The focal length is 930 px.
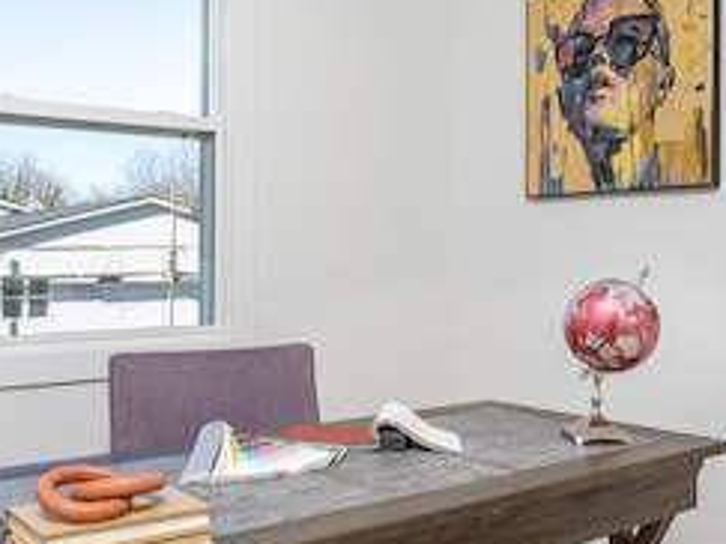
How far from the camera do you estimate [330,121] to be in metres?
3.20

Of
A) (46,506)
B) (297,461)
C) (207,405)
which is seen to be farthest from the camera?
(207,405)

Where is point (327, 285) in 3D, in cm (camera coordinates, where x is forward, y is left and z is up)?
(319, 12, -5)

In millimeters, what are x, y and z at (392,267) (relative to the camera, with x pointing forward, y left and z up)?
(3372, -109, 15)

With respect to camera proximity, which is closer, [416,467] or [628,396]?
[416,467]

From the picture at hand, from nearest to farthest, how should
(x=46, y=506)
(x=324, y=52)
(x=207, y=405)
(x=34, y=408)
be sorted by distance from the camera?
(x=46, y=506) < (x=207, y=405) < (x=34, y=408) < (x=324, y=52)

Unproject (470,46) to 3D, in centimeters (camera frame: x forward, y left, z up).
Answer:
(350, -41, 85)

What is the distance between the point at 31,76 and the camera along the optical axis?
269cm

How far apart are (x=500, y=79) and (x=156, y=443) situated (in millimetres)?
1947

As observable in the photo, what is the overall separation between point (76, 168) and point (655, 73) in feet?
5.82

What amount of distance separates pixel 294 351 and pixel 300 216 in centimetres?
91

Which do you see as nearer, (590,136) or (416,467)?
(416,467)

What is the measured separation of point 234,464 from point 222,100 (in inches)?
63.9

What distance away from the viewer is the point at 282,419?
7.33 ft

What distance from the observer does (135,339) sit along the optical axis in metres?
2.82

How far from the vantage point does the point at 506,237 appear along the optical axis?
3.35 m

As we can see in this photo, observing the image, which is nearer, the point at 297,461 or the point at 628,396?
the point at 297,461

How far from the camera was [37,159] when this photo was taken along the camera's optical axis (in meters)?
2.71

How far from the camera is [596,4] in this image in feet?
9.78

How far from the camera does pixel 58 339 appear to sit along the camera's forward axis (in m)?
2.72

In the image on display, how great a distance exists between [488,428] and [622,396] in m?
1.02

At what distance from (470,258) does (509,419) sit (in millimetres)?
1390

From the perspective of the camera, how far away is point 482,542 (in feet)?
5.11
